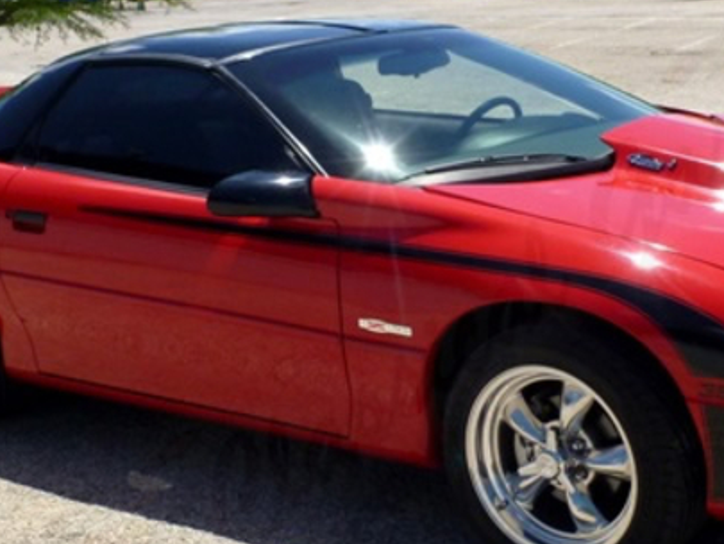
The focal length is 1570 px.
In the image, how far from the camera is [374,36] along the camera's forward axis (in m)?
5.00

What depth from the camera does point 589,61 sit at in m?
22.8

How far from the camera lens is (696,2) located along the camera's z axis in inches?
1580

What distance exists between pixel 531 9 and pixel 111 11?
2800 cm

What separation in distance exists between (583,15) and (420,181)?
109ft

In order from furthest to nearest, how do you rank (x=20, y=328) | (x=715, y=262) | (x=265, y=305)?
(x=20, y=328)
(x=265, y=305)
(x=715, y=262)

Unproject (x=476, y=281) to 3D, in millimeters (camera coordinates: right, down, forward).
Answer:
(284, 24, 3885)

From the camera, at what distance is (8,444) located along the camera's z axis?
549 cm

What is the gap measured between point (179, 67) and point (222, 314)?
86 centimetres

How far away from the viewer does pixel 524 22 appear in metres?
35.6

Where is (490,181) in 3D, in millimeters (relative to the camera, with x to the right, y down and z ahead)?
(341, -240, 4160)

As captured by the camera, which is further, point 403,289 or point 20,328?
point 20,328

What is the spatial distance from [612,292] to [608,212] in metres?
0.33

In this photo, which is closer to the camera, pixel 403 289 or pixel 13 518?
pixel 403 289

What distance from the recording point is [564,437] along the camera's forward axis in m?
3.83

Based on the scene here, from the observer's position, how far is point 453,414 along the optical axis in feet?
13.1

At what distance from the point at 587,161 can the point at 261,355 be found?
1.05m

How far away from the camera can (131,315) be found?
4.76 m

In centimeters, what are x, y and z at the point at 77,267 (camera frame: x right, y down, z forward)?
(-87, -1, 489)

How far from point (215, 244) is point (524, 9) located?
39816 mm

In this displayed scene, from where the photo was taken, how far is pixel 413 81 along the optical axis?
16.0ft

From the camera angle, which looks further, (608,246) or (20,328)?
(20,328)

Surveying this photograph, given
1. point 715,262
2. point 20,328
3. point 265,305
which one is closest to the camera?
point 715,262
